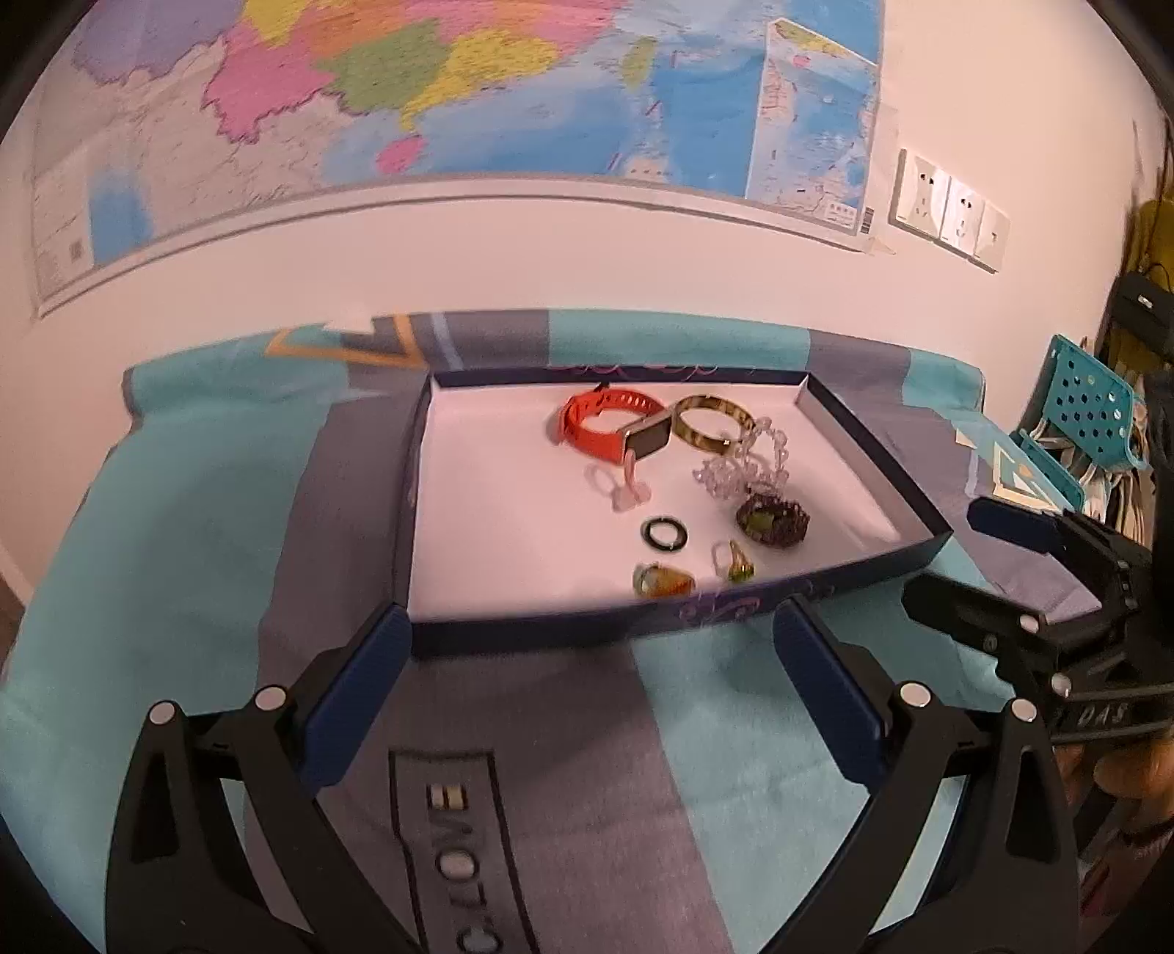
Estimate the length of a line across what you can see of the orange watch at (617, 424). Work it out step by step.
Real size ≈ 6.9 cm
Opposite edges: (563, 406), (667, 441)
Apparent size = √((667 - 563)² + (441 - 406)²) = 110 px
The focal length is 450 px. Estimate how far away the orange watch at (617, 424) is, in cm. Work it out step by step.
Distance from the camera = focal length · real size / apparent size = 450 · 6.9 / 110 = 28.2 cm
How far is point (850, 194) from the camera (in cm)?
31.6
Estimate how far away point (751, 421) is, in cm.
31.1
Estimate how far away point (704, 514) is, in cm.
24.4
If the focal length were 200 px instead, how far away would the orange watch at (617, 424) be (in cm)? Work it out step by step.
Distance from the camera = focal length · real size / apparent size = 200 · 6.9 / 110 = 12.5 cm
